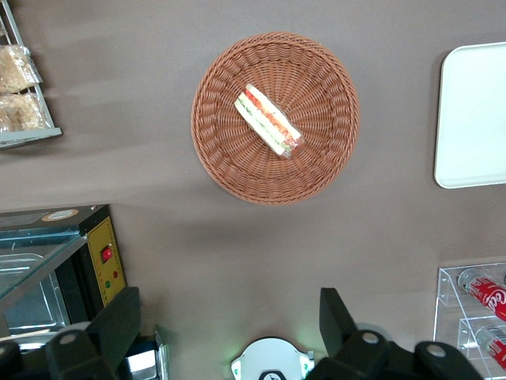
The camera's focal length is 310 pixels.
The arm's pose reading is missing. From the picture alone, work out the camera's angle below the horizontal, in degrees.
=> 75
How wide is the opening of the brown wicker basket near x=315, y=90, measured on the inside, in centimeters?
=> 27
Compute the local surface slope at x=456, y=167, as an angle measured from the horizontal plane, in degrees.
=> 0
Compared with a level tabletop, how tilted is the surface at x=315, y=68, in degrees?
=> 60
